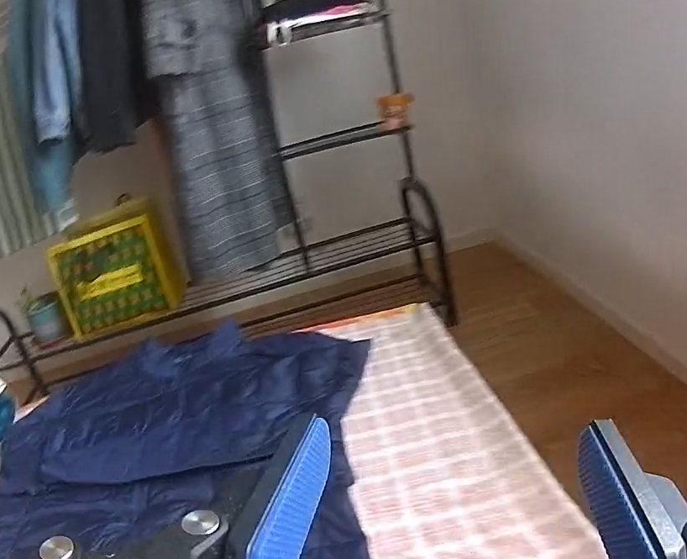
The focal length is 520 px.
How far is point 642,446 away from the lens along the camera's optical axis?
0.733 m

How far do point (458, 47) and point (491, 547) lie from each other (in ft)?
5.300

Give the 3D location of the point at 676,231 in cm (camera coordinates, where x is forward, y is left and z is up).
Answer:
(78.1, -59.9, 8.9)

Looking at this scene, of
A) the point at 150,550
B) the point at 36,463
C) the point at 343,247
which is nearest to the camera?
the point at 150,550

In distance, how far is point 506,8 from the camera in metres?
1.225

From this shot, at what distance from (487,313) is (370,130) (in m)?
0.571

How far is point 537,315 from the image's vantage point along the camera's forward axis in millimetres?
1228

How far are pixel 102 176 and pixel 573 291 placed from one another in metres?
1.374

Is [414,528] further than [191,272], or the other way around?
[191,272]

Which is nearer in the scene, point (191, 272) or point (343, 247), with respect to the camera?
point (191, 272)

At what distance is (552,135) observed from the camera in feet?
3.842

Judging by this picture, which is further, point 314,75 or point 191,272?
point 314,75

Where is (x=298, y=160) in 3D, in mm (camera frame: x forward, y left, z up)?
(1610, 152, 377)

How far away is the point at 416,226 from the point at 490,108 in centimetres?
46.7

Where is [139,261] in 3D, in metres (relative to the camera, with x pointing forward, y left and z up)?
(1.201, 0.512, 0.042)

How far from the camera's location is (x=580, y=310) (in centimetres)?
118.4

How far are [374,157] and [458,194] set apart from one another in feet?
1.086

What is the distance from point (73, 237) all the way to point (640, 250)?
1.355 m

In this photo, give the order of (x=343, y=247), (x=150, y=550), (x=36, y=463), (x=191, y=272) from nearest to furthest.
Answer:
(x=150, y=550) < (x=36, y=463) < (x=191, y=272) < (x=343, y=247)

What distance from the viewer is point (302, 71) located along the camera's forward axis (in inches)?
59.91

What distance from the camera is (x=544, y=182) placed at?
127.2 centimetres

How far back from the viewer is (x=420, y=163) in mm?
1691

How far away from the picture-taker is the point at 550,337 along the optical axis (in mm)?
1127
